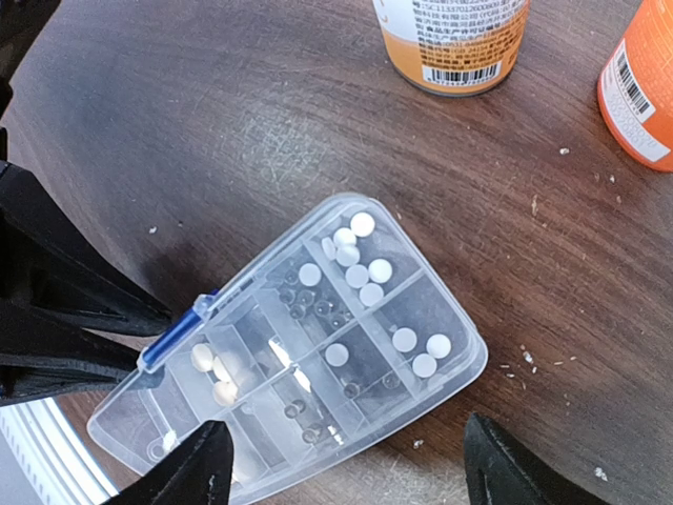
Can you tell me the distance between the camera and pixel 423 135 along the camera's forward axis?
12.6cm

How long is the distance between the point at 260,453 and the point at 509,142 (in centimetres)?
14.5

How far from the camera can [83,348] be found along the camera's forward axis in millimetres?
83

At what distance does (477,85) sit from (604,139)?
0.178 ft

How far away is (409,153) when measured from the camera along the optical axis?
127 mm

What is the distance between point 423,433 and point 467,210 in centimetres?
8.1

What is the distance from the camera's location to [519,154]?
115mm

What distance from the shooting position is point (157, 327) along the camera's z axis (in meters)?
0.124

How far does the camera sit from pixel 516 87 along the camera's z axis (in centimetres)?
11.7

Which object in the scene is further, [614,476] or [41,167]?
[41,167]

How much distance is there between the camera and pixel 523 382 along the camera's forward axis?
107 mm

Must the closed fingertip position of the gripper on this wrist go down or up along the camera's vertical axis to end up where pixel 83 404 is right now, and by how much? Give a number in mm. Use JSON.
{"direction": "down", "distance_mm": 40}

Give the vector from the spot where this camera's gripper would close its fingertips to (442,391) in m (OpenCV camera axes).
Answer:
(0.028, -0.013, 0.003)

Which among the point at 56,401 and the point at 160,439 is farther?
the point at 56,401

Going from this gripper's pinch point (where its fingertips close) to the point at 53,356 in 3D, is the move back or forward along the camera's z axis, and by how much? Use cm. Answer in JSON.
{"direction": "back", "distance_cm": 1.9}

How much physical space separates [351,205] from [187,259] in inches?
3.26

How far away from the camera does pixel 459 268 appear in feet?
0.387

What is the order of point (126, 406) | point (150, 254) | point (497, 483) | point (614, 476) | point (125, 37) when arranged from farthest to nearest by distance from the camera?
1. point (125, 37)
2. point (150, 254)
3. point (126, 406)
4. point (614, 476)
5. point (497, 483)

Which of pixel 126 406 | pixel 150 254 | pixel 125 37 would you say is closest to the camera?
pixel 126 406

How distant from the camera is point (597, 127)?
10.7cm

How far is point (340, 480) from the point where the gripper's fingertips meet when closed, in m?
0.046

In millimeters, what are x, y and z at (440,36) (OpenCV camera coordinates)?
(28, -61, 86)

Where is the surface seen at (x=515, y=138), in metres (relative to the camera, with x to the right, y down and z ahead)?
(0.064, -0.041, 0.116)

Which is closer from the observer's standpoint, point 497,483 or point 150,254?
point 497,483

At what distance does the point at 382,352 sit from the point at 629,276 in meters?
0.094

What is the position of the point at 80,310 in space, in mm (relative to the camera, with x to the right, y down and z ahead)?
(-102, 24, 112)

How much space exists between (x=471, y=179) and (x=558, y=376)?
0.253ft
